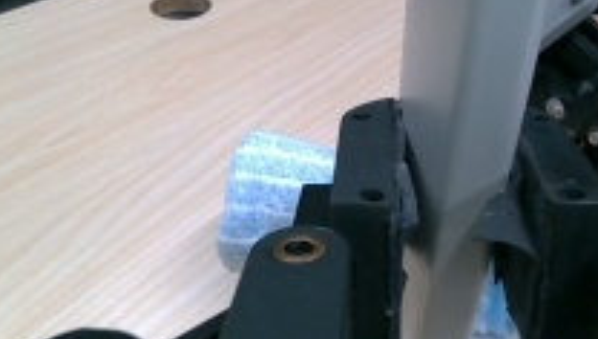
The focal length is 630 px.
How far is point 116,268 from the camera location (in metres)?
0.331

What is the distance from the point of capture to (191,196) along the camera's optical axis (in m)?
0.367

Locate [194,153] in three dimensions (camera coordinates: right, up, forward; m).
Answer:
(-0.062, 0.010, 0.395)

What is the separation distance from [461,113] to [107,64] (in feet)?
1.409

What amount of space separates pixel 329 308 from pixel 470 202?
2.8cm

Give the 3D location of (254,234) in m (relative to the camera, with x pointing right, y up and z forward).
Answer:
(-0.018, -0.027, 0.277)

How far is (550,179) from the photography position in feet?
0.253

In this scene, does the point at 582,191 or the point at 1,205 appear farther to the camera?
the point at 1,205

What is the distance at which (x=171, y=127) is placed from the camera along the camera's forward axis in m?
0.414

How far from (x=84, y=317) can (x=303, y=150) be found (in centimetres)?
12.8

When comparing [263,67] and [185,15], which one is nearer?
[263,67]

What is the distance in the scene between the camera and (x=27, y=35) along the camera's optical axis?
49.6cm

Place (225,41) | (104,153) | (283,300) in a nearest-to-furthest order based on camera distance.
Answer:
(283,300) < (104,153) < (225,41)

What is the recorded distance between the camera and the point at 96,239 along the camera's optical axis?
34.5cm

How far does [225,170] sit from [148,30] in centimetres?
18.2

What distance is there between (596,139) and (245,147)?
0.151 metres

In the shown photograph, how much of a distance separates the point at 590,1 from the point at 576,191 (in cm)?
13.4

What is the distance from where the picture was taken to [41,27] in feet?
1.661

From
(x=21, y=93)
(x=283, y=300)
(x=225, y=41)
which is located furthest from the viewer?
(x=225, y=41)

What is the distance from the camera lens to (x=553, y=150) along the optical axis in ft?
0.278

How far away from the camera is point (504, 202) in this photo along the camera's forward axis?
0.083 meters

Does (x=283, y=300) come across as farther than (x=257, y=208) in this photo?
No

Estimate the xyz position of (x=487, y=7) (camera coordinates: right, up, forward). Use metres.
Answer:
(0.021, 0.018, 0.066)
